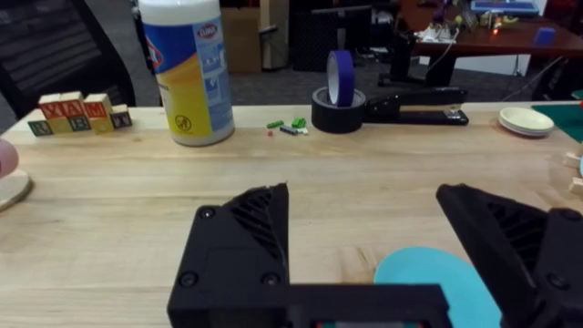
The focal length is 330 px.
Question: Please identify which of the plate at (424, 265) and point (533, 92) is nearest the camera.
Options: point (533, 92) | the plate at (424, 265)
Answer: the plate at (424, 265)

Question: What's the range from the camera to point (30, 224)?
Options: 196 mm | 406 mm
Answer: 406 mm

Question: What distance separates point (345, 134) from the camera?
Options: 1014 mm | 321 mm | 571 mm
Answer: 571 mm

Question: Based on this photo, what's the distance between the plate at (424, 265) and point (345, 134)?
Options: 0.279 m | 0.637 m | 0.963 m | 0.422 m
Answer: 0.279 m

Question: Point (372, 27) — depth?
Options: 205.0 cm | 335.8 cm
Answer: 335.8 cm

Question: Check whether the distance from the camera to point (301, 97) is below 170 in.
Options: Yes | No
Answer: Yes

